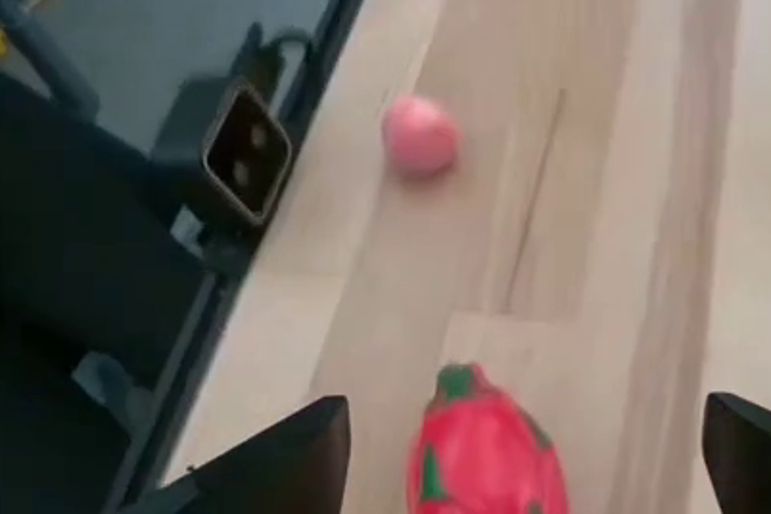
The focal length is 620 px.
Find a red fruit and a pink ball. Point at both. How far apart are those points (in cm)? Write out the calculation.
Red fruit: at (486, 480), depth ≈ 16.8 cm
Pink ball: at (417, 125), depth ≈ 25.0 cm
Offset across the image ≈ 12.3 cm
Depth offset = 25.0 - 16.8 = 8.2 cm
Total distance = sqrt(offset across the image^2 + depth offset^2) = sqrt(12.3^2 + 8.2^2) = 14.8 cm
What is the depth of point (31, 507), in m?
0.570
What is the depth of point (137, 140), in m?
1.444
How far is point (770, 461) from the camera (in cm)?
8.5
